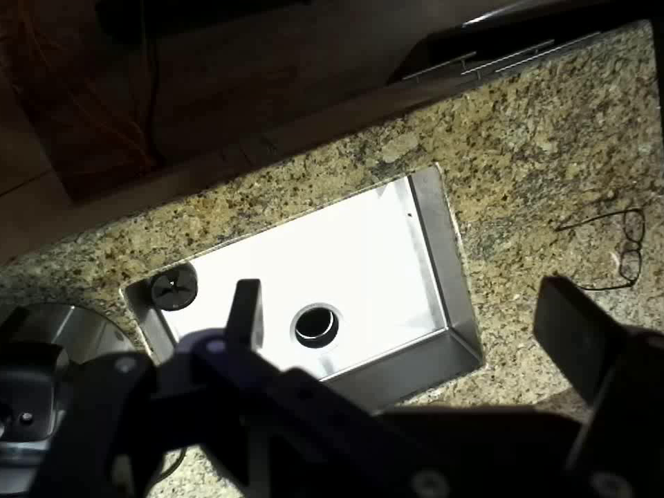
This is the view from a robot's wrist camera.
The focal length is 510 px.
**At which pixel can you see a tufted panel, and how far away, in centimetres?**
Not in view

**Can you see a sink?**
Yep

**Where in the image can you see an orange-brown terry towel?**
No orange-brown terry towel visible

